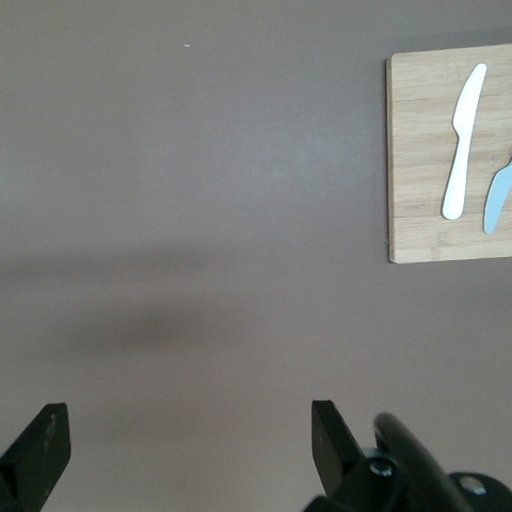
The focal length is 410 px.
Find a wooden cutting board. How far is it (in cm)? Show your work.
Pixel: (426, 80)
Edge pixels: (471, 48), (473, 257)
Size in pixels = √((473 - 471)² + (257 - 48)²) = 209 px
Physical size ≈ 23.5 cm
Depth = focal length × physical size / size in pixels = 410 × 23.5 / 209 = 46.1 cm
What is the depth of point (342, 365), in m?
0.521
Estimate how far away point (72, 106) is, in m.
0.485
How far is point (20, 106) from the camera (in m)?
0.486
